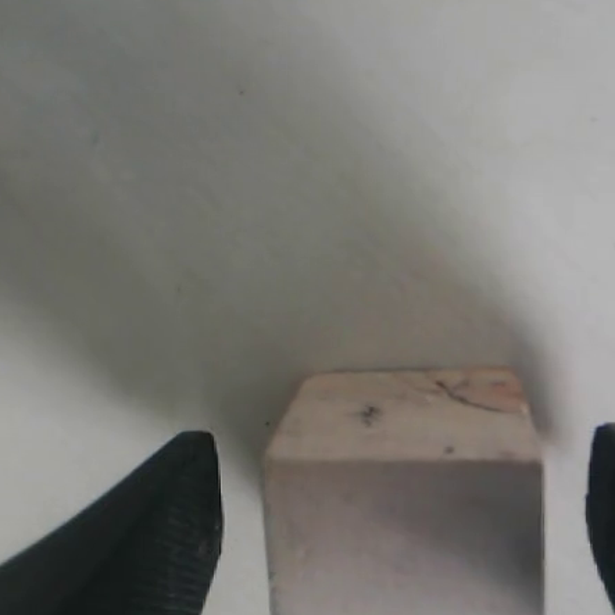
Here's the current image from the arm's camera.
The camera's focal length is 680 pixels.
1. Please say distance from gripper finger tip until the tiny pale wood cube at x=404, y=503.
2.2 centimeters
